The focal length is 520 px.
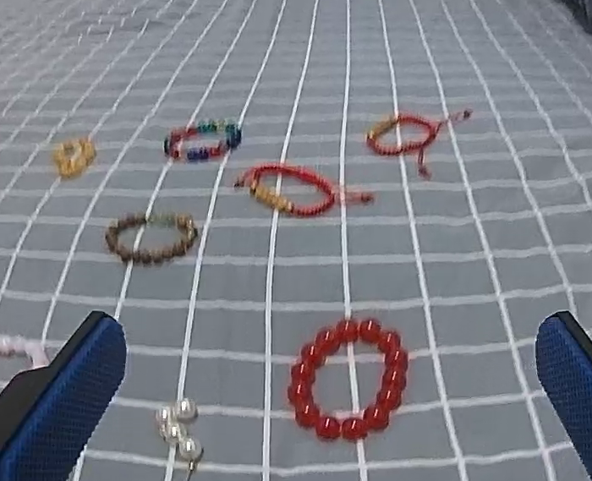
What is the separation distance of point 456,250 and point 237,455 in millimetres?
201

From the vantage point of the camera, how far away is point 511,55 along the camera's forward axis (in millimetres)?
585

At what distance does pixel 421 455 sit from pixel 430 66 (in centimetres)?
45.4

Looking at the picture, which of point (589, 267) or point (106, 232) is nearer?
point (589, 267)

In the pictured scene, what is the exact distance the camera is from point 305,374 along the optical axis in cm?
29.2

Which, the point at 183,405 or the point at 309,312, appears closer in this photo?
the point at 183,405

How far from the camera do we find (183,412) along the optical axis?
0.887 ft

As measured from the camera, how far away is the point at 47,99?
54.9 cm

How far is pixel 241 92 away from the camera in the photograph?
1.757 ft

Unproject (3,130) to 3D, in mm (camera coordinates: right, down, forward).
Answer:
(-324, -110, 500)

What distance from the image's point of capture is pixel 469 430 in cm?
25.7

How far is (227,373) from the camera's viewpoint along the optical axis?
0.295 m

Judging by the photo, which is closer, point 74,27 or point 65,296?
point 65,296

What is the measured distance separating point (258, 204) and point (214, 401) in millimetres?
164

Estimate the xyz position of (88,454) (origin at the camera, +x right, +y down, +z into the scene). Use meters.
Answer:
(-0.114, 0.119, 0.253)

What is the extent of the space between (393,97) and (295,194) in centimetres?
18.4

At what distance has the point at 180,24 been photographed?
0.700m
